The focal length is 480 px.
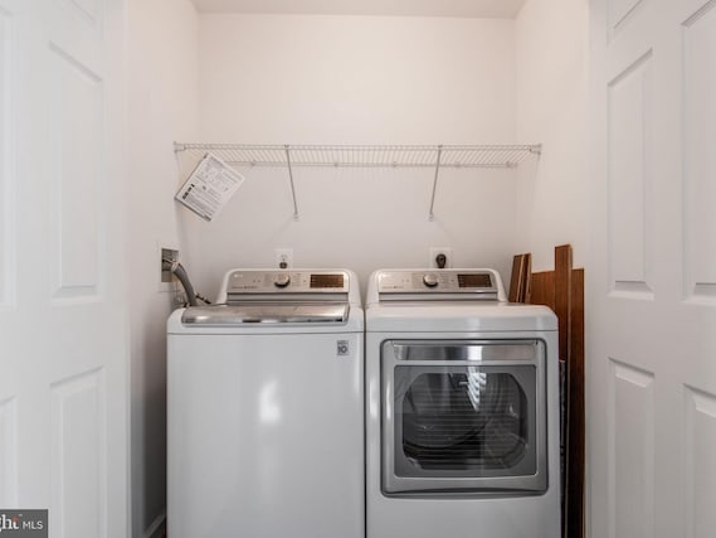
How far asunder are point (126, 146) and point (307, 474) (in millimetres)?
1203

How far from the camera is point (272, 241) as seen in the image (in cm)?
243

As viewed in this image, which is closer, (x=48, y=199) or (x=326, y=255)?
(x=48, y=199)

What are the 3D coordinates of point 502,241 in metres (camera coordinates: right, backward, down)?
(0.74, -2.46, -0.14)

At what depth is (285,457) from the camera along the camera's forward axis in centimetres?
164

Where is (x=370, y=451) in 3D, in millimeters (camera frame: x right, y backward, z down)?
(43, -1652, 624)

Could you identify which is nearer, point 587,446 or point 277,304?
point 587,446

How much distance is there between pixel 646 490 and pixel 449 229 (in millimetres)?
1487

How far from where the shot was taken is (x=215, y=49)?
2432mm

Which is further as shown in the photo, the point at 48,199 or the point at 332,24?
the point at 332,24

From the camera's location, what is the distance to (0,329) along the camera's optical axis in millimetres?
917

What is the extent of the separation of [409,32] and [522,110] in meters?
0.70

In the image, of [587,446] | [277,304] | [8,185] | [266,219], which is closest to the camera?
[8,185]

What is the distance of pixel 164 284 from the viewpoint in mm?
1970

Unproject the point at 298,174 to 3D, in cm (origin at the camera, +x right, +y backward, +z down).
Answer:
(-30, -244, -48)

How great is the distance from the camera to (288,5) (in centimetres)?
236

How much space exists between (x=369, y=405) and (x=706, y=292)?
1.04 m

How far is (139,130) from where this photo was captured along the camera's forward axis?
5.80 feet

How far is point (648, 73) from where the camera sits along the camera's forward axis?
1184 millimetres

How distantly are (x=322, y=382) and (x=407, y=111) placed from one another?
1480 mm

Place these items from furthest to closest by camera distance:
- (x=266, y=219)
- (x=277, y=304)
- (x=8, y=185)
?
(x=266, y=219), (x=277, y=304), (x=8, y=185)

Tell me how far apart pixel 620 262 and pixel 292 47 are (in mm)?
1894

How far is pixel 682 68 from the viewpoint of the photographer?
1.05 m
